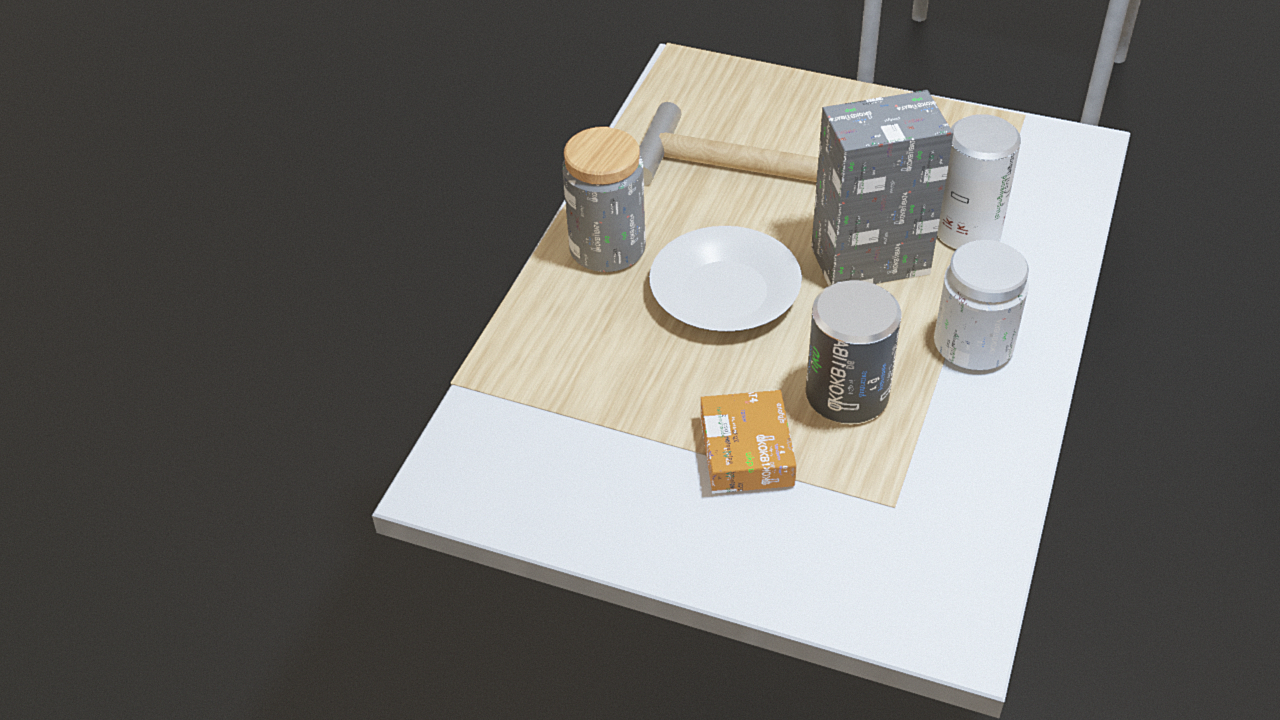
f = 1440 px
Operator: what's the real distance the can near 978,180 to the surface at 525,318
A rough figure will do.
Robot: approximately 0.4 m
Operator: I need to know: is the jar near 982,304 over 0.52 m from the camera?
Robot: yep
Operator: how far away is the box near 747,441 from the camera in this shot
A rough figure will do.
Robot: approximately 1.2 m
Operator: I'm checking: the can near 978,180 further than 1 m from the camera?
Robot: yep
